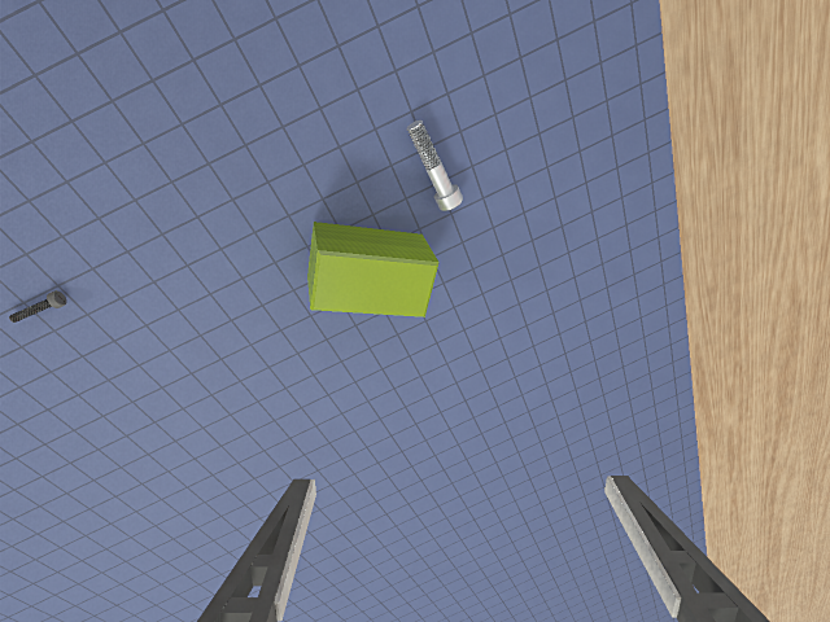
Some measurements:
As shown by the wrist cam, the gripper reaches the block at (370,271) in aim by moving up.
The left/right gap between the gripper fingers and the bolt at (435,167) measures 0.1 centimeters left.
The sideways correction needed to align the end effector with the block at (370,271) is 3.0 centimeters left.
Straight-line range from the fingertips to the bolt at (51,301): 20.5 centimeters.
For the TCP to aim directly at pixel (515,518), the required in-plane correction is 7.2 centimeters right and 21.7 centimeters down.
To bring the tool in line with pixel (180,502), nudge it left.
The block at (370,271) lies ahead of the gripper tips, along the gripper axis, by 11.4 centimeters.
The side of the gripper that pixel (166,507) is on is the left.
